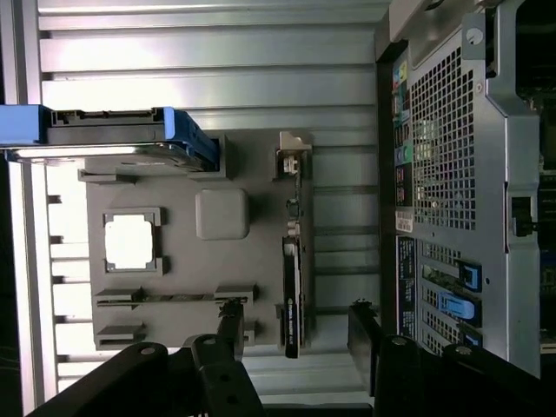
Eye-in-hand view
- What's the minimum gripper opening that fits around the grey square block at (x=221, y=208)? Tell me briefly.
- Maybe 2.9 centimeters.
